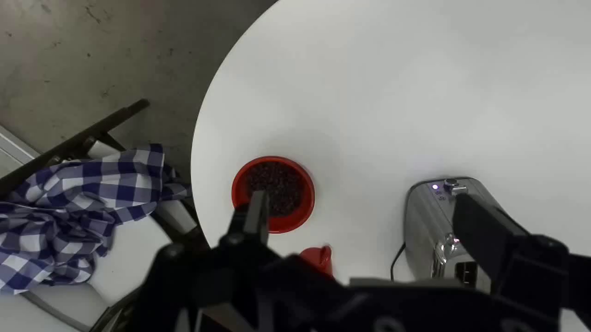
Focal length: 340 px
Give a pixel on the toaster, and its distance along the optical axis in millimeters. If something is missing from the image, reply 'absent'.
=> (421, 240), 656 millimeters
